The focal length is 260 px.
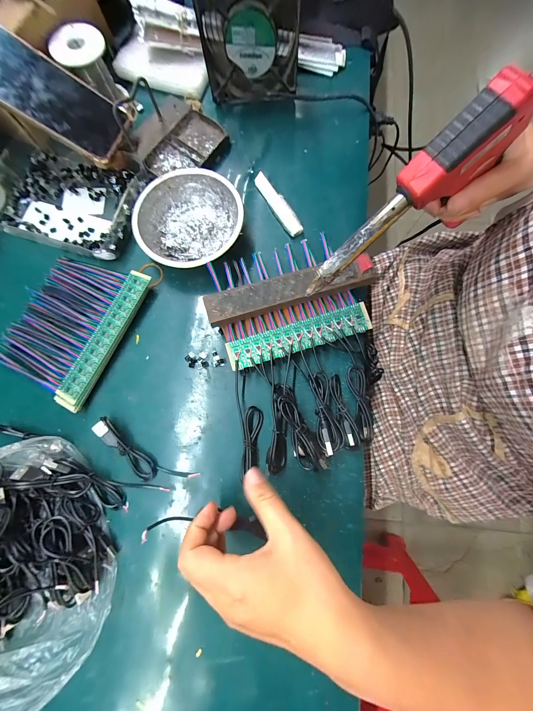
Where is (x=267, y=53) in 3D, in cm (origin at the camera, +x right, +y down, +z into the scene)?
(0.1, -38.2, 33.2)

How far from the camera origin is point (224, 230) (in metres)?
0.336

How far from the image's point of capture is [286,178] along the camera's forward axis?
0.354 metres

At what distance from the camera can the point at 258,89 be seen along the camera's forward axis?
1.201 ft

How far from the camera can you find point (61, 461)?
27.3cm

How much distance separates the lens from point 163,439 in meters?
0.293

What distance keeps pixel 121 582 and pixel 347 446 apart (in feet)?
0.880

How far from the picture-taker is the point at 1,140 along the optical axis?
1.323ft

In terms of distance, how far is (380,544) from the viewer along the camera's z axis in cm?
81.3

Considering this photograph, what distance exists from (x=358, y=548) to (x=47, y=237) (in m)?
0.535

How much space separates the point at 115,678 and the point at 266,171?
1.940 feet

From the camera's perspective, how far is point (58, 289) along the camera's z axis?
1.078ft

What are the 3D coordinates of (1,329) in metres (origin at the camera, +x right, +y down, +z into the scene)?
(-0.332, -0.032, 0.328)

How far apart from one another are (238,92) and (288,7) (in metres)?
0.101

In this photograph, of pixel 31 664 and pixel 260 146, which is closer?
pixel 31 664

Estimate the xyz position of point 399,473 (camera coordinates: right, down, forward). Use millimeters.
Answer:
(184, 164, 357)

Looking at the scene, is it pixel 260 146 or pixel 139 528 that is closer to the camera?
pixel 139 528

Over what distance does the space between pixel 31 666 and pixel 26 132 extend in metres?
0.621

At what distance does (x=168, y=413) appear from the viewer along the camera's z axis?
300 millimetres

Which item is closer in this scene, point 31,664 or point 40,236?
point 31,664

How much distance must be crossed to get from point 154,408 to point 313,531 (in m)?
0.218
